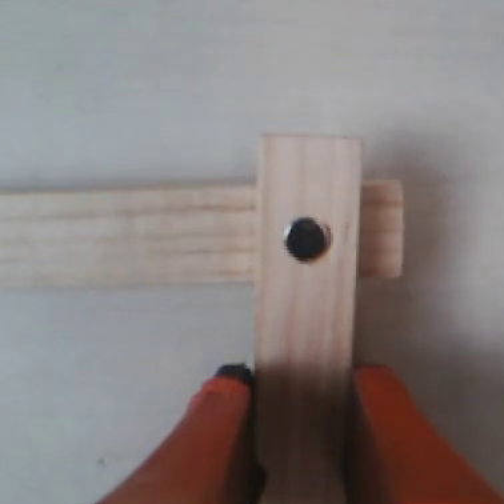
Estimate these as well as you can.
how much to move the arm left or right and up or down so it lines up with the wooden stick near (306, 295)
0.0 cm to the right, 2.5 cm up.
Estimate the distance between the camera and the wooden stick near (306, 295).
10.9 cm.
